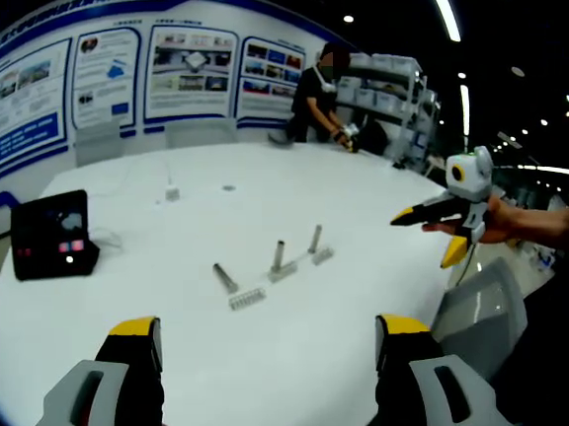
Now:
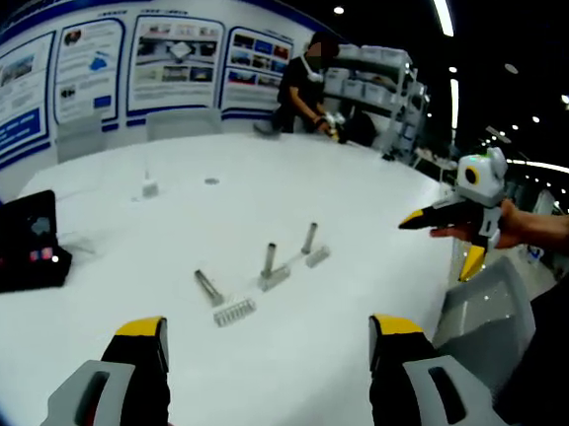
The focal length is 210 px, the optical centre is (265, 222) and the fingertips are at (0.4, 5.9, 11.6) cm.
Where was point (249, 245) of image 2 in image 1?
[260, 243]
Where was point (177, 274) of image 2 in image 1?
[197, 267]
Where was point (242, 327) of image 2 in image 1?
[254, 314]
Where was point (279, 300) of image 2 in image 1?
[287, 292]
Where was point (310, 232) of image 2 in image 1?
[316, 233]
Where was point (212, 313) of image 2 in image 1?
[228, 299]
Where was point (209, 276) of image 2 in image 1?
[226, 269]
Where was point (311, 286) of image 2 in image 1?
[317, 282]
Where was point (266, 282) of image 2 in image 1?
[275, 275]
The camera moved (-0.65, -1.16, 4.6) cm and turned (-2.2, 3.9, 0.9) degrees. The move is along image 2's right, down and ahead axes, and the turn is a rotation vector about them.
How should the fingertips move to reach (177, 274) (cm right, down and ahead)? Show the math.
Match in image 1: (197, 267)
Lens distortion: too large to triangulate
Estimated depth ≈ 27.1 cm
Right of the camera ≈ -12.4 cm
Down from the camera ≈ 7.4 cm
Offset = (right, down, depth) - fingertips = (-12.4, 7.4, 27.1) - (0.4, 5.9, 11.6) = (-12.8, 1.5, 15.5) cm
Between the fingers? no
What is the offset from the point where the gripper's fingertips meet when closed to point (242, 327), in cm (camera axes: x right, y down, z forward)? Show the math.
Match in image 1: (254, 314)
Lens distortion: too large to triangulate
Estimated depth ≈ 22.2 cm
Right of the camera ≈ -2.7 cm
Down from the camera ≈ 12.4 cm
Offset = (right, down, depth) - fingertips = (-2.7, 12.4, 22.2) - (0.4, 5.9, 11.6) = (-3.1, 6.5, 10.6) cm
Between the fingers? no
